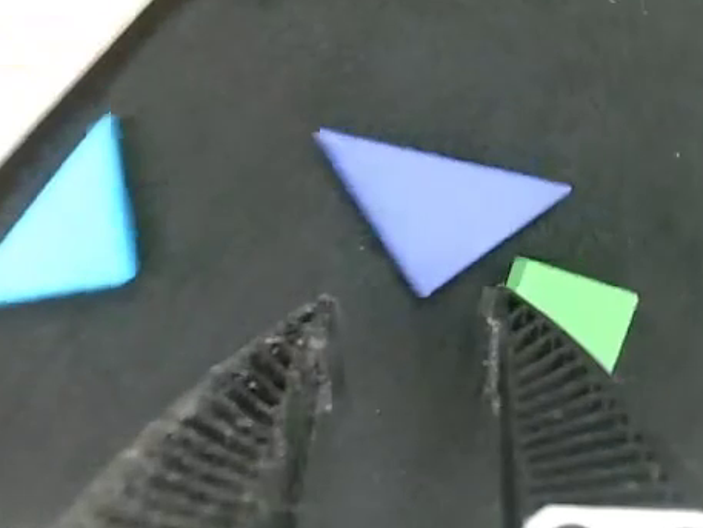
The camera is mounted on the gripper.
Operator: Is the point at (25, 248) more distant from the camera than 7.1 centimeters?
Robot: Yep.
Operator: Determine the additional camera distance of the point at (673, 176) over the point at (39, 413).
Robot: 2.9 centimeters.
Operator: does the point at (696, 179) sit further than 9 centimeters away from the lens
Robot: Yep.
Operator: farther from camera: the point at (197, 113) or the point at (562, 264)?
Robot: The point at (562, 264).
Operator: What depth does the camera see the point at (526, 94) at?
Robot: 17.6 centimeters.
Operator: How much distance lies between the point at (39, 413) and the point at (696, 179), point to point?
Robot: 18.0 centimeters.
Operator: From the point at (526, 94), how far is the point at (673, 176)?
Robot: 5.2 centimeters.
